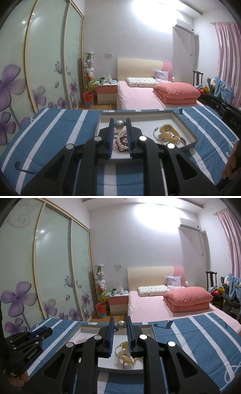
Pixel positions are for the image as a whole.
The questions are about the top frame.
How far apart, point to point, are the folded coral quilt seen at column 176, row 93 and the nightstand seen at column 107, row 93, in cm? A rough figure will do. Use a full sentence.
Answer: The distance separating the folded coral quilt seen at column 176, row 93 and the nightstand seen at column 107, row 93 is roughly 138 cm.
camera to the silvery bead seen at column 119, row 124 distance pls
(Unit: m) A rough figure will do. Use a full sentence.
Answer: The silvery bead seen at column 119, row 124 sits 0.12 m from the camera.
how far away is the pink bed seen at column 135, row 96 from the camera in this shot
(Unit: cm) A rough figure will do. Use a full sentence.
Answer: Measured from the camera, the pink bed seen at column 135, row 96 is 140 cm away.
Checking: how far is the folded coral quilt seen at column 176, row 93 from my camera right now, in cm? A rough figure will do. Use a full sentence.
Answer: Along the camera's viewing axis, the folded coral quilt seen at column 176, row 93 is 110 cm out.
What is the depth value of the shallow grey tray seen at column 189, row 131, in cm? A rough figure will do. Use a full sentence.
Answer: Seen from the camera, the shallow grey tray seen at column 189, row 131 lies at a depth of 25 cm.
